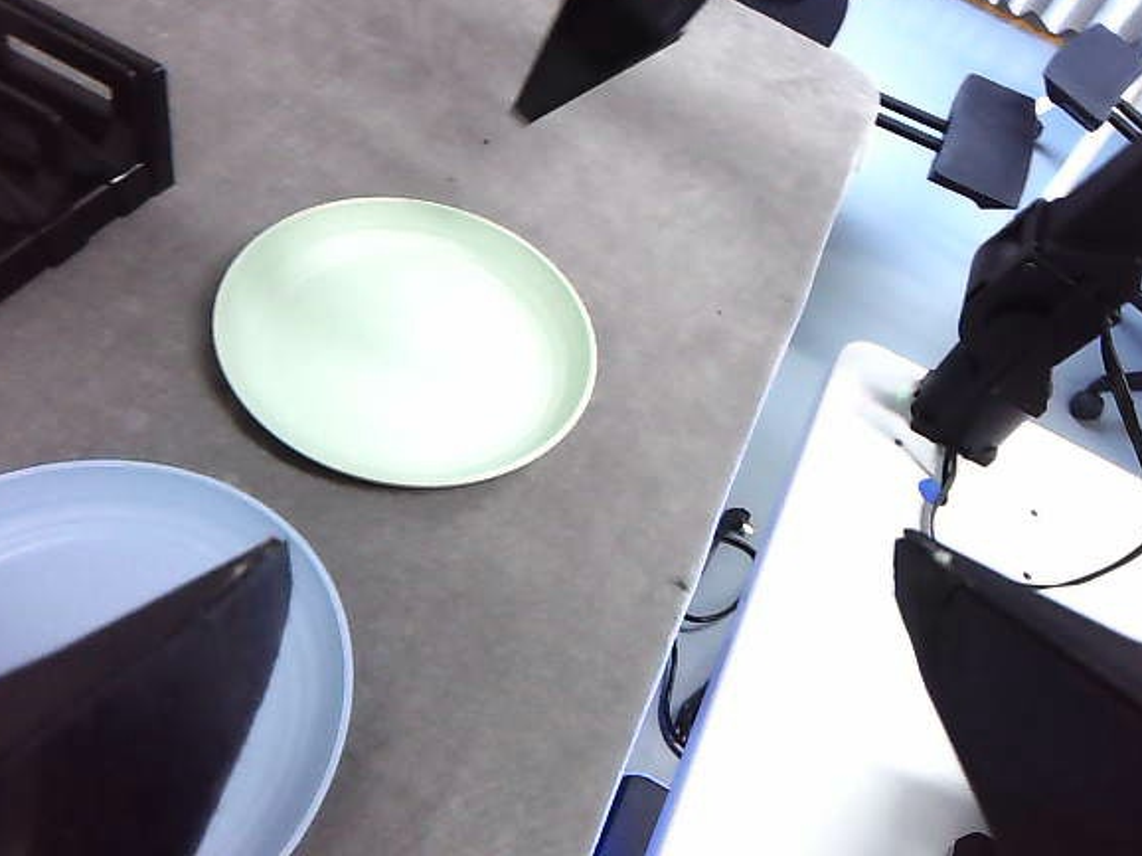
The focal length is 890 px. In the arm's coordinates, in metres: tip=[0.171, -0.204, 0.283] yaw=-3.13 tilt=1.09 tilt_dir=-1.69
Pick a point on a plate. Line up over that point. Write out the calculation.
Plate: at (396, 333)
Spot straight below the gripper: below the picture
Offset right in the picture ≈ -0.049 m
Offset up in the picture ≈ 0.287 m
Picture right, in the arm's axes = (cos(yaw), sin(yaw)) = (cos(-3.13), sin(-3.13)) = (-1.000, -0.012)
Picture up, in the arm's axes = (-sin(yaw), cos(yaw)) = (0.012, -1.000)
Move = offset right * picture right + offset up * picture up = -0.049 * (-1.000, -0.012) + 0.287 * (0.012, -1.000) = (0.052, -0.286) m
New position = tip + move = (0.171, -0.204) + (0.052, -0.286) = (0.223, -0.490) m
Length of the move = sqrt(0.052^2 + (-0.286)^2) = 0.291 m
Lined up before moving (within 0.02 m)? 0.291 >= 0.02, so no
